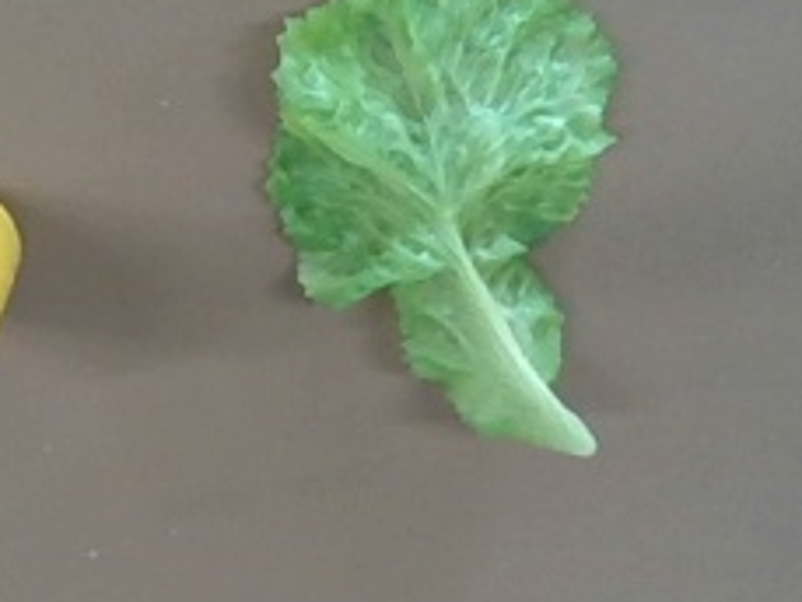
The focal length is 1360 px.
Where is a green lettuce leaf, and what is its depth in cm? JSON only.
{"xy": [453, 169], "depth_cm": 43.4}
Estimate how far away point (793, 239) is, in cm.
47.4
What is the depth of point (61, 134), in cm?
44.5
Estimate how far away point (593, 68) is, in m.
0.44
